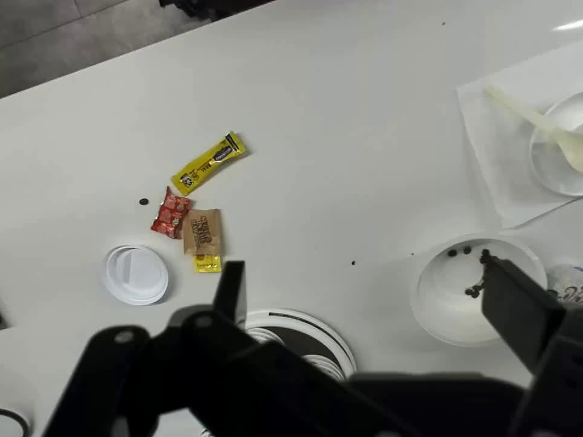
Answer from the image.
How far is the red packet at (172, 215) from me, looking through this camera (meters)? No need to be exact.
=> About 0.57 meters
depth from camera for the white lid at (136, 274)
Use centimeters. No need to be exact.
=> About 62 centimeters
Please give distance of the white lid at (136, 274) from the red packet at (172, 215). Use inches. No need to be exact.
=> About 4 inches
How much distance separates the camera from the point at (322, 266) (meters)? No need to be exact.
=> About 0.59 meters
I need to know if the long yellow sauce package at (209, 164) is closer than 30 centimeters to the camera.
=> No
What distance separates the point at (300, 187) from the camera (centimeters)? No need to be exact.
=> About 55 centimeters
